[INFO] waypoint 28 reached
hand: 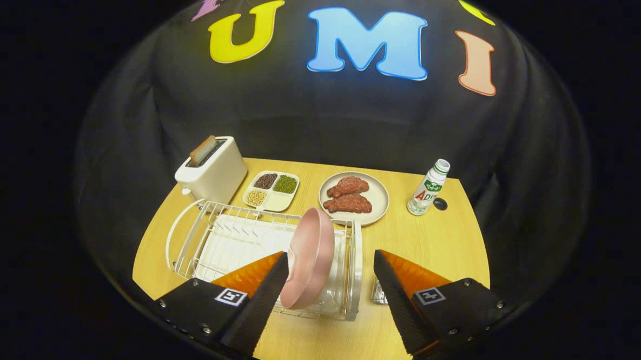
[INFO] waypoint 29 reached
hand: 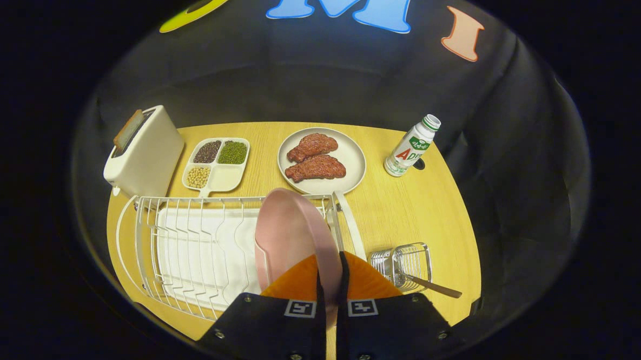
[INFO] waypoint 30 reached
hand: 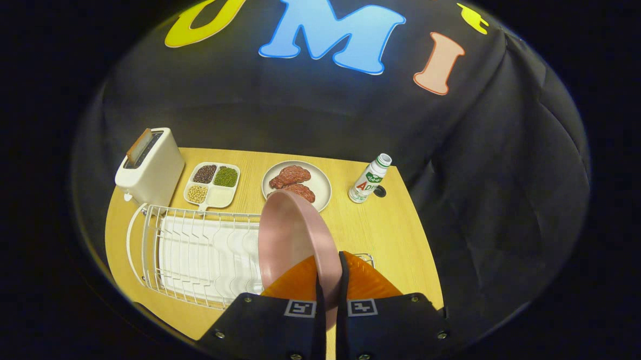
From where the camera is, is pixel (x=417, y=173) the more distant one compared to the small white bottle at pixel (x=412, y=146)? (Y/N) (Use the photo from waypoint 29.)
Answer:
Y
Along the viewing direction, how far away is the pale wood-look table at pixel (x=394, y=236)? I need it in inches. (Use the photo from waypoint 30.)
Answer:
19.0 in
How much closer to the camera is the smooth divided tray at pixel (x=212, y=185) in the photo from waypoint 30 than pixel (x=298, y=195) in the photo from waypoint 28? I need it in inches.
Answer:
3.6 in
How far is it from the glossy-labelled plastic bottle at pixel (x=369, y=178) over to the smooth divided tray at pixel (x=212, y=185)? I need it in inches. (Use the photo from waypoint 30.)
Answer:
17.3 in
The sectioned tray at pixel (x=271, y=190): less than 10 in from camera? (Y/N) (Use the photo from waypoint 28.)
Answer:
N
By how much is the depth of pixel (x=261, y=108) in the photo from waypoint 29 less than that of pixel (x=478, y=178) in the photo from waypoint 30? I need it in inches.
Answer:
3.2 in
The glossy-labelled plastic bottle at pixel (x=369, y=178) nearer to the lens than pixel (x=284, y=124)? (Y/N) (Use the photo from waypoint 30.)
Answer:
Y
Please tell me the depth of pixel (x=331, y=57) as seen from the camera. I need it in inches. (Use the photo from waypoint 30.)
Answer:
14.6 in
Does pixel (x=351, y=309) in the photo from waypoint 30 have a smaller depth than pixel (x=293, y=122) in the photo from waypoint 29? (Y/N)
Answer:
Y
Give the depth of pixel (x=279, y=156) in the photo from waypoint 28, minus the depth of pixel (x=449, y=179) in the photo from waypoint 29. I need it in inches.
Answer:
9.4 in
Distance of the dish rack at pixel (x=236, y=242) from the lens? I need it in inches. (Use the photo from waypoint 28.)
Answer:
15.8 in
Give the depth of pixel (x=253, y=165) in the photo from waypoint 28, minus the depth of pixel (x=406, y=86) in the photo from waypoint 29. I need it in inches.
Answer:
10.6 in
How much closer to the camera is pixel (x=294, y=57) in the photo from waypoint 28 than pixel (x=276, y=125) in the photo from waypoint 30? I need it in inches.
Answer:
5.7 in
